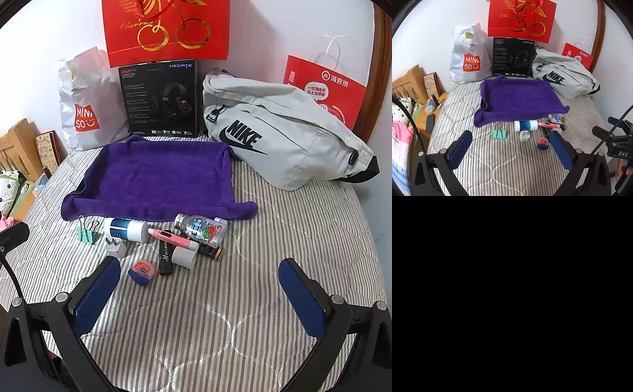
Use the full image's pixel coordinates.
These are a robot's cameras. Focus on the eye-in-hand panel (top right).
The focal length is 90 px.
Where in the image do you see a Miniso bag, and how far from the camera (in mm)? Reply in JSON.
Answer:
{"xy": [468, 57], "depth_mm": 349}

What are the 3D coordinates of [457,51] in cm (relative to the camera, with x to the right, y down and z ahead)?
(-25.0, -24.8, 32.4)

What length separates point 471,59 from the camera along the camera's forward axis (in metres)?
0.354

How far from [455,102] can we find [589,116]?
682 millimetres

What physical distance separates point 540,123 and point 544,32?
424mm

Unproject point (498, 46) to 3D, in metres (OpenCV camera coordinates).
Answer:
(-0.062, -0.288, 0.392)

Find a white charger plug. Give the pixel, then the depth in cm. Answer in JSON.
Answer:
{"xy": [524, 136], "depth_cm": 26.2}

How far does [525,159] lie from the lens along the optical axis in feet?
0.771

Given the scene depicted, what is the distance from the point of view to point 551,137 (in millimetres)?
102

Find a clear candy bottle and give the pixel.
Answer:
(557,117)

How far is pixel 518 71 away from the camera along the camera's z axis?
20.10 inches

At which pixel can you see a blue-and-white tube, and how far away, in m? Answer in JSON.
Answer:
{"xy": [526, 125], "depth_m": 0.283}

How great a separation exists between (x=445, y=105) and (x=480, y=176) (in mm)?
330

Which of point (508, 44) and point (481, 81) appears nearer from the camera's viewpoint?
point (508, 44)

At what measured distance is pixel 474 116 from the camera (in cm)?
28.2

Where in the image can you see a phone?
(430, 123)

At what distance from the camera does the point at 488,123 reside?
312 mm

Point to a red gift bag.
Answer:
[521, 19]

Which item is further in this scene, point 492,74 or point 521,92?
point 492,74

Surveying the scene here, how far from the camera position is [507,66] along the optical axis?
47.9 cm

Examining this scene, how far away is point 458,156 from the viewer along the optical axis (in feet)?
0.222

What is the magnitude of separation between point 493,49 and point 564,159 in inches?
19.24

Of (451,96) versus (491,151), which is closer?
(491,151)
